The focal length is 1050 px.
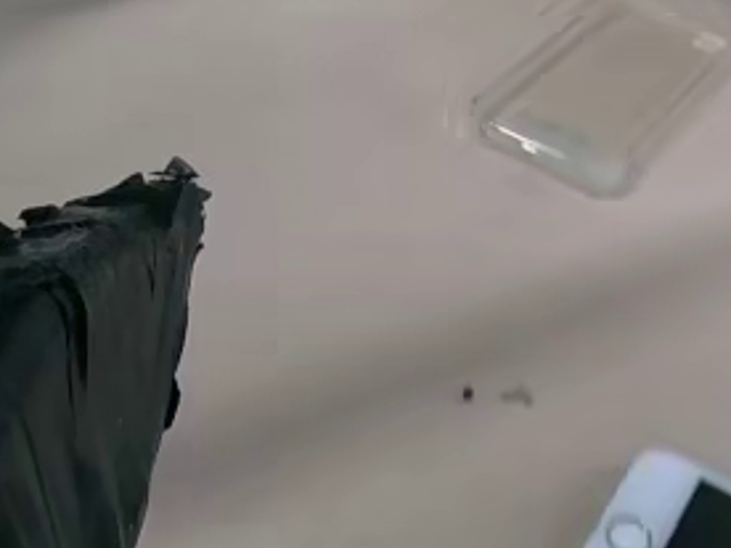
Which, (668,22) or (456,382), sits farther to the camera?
(668,22)

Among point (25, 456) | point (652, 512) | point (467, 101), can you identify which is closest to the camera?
point (25, 456)

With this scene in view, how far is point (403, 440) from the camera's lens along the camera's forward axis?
0.26 meters

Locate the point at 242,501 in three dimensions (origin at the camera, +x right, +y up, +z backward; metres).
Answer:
(-0.027, -0.051, -0.248)

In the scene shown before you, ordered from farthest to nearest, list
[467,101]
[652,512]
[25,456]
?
[467,101]
[652,512]
[25,456]

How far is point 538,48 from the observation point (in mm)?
370

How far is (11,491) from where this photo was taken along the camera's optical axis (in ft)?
0.21

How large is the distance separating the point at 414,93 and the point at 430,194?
0.166 feet

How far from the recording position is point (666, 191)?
316 millimetres

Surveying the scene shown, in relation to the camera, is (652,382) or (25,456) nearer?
(25,456)

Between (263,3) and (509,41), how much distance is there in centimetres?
9.5

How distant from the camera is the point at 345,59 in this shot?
0.36 meters

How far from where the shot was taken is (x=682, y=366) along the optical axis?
26.9 centimetres

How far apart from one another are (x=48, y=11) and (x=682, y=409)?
269 millimetres

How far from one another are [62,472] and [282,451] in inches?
7.40

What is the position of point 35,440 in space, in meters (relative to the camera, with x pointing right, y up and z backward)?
(-0.020, -0.010, -0.067)

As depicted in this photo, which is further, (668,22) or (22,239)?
(668,22)

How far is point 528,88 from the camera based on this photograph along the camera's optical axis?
353mm

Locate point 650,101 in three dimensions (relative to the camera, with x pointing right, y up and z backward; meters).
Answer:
(0.098, 0.059, -0.348)

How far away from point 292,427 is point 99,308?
0.19 m

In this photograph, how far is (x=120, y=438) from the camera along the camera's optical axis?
8.3cm

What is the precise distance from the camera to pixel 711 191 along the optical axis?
316 mm

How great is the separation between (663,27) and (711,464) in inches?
7.53
